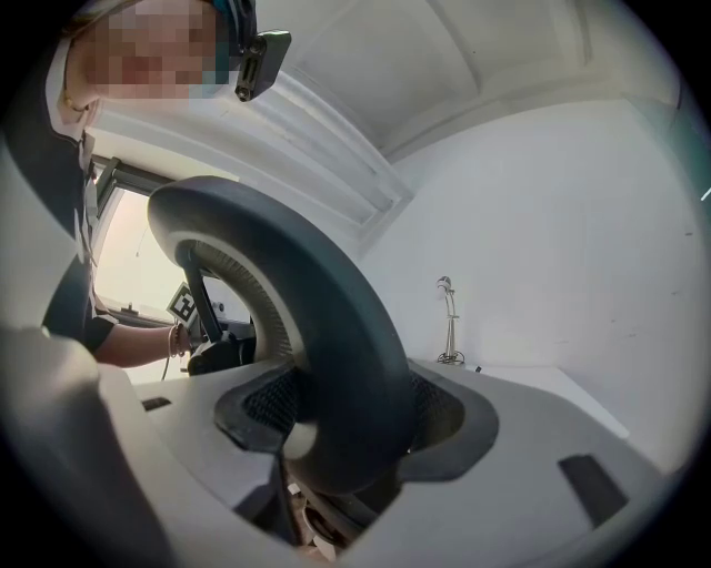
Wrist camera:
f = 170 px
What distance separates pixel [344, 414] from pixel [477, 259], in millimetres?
Around 980 millimetres, point to point.
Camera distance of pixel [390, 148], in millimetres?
I'd estimate 1607 millimetres.
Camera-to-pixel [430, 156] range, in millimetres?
Its depth is about 1123 millimetres.
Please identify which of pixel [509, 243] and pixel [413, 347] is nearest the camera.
That's pixel [509, 243].
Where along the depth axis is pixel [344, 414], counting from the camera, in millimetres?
About 81 millimetres.
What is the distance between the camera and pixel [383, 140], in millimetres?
That's 1707 millimetres.
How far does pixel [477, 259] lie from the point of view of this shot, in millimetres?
Its depth is about 786 millimetres.
